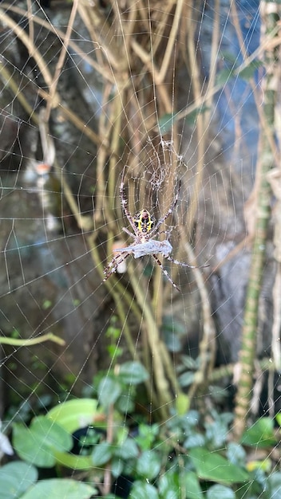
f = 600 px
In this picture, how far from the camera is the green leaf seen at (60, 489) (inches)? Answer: The green leaf seen at (60, 489) sits about 24.9 in away.
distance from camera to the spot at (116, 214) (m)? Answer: Maybe 0.835 m.
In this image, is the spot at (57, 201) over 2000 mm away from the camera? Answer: no
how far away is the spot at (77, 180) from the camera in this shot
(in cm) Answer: Somewhere near 86.9 cm.
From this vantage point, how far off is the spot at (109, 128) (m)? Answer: Depth: 0.823 m.
